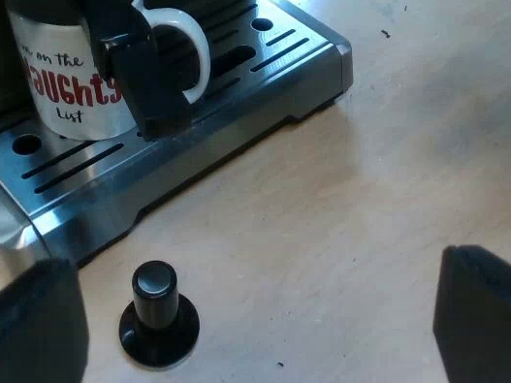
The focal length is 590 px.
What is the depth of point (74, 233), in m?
0.370
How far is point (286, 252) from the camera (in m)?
0.417
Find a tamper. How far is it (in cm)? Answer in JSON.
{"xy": [157, 310], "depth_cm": 32.8}
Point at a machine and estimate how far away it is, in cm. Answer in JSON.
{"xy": [245, 111], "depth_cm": 43.8}
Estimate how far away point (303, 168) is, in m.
0.470
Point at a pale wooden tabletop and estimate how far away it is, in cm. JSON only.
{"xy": [392, 171], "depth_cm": 47.3}
